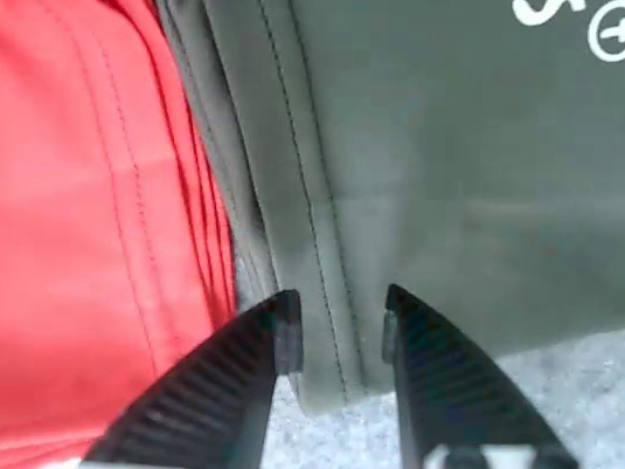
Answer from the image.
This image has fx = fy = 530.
the spot at (11, 336) observed depth:
6 inches
depth of the spot at (342, 267):
5 inches
farther object (the spot at (229, 261) | the spot at (408, 356)):
the spot at (229, 261)
